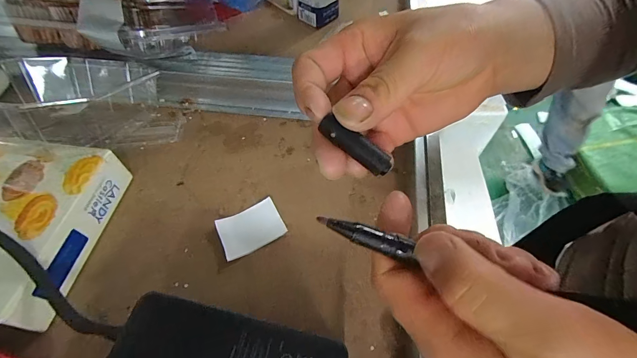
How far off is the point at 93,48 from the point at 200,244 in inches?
9.22

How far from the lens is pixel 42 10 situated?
320 mm

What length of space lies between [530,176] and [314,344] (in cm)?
139.1

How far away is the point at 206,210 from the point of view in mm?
280

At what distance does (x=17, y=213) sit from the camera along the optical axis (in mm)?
236

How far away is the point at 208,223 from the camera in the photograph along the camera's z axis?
10.76 inches

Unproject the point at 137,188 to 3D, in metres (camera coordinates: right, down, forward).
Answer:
(-0.169, 0.009, 0.293)

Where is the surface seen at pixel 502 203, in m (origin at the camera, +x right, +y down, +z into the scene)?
(0.744, 0.099, 1.273)

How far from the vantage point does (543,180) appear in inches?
49.15

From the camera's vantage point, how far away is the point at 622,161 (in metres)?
1.163

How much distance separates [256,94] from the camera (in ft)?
1.096

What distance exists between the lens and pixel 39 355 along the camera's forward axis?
0.219 m

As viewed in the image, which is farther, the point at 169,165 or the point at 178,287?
the point at 169,165

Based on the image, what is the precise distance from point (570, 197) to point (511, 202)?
0.647 feet

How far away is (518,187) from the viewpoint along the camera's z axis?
1271mm

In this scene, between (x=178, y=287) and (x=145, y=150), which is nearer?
(x=178, y=287)

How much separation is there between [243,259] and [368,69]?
0.173m

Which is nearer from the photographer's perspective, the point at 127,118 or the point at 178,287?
the point at 178,287

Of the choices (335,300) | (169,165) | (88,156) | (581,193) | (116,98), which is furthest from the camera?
(581,193)

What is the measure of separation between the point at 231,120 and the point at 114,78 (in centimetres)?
13.4

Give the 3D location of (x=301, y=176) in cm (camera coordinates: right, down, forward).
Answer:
(-1.6, -0.2, 30.0)

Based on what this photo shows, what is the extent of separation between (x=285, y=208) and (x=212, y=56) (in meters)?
0.189

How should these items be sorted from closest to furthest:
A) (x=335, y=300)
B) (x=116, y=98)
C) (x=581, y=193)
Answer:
1. (x=335, y=300)
2. (x=116, y=98)
3. (x=581, y=193)
